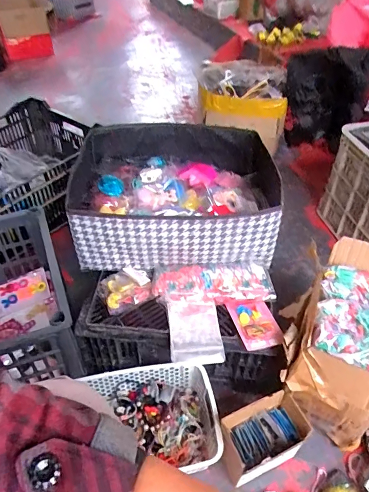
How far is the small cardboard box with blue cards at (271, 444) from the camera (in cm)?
67.7
